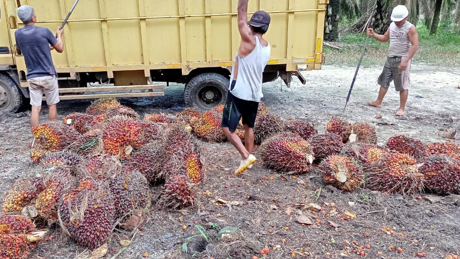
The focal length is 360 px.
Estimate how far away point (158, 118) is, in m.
4.91
